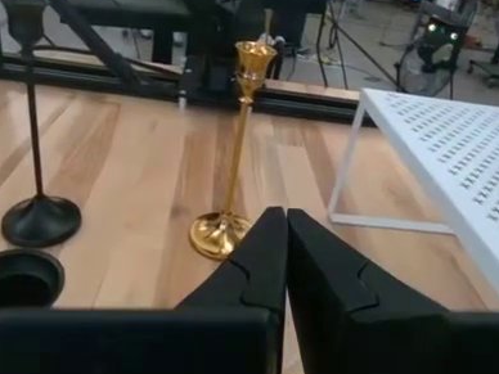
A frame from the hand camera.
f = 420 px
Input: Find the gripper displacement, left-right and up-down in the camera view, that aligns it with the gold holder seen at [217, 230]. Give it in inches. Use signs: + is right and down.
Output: -2, 6
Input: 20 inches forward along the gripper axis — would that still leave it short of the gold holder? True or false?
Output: false
